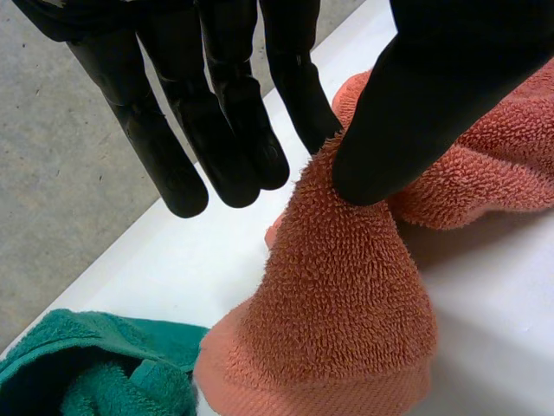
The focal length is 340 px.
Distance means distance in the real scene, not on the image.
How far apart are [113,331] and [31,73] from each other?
50.6cm

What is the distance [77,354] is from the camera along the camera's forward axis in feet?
0.617

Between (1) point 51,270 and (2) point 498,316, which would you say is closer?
(2) point 498,316

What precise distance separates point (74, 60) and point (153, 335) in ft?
1.717

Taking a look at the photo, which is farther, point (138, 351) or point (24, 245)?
point (24, 245)

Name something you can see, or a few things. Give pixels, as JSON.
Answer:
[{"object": "table", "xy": [199, 250]}, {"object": "towel", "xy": [346, 295]}]

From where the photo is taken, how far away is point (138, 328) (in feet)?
0.821

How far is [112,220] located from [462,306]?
2.042 ft

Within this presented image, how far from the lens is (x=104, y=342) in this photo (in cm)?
18.6

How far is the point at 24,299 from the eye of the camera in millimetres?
587

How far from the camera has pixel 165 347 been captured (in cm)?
23.9

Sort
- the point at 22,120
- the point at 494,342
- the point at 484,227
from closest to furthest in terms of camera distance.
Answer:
1. the point at 494,342
2. the point at 484,227
3. the point at 22,120

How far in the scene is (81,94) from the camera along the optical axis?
0.570 meters

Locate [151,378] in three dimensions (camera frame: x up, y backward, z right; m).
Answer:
(-0.093, -0.187, -0.070)

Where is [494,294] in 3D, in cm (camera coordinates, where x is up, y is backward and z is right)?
(-3.9, -15.8, 10.1)

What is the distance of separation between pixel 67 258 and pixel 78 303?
0.406 ft

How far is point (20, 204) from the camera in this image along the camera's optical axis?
1.818 feet

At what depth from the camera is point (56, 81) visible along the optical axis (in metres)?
0.547
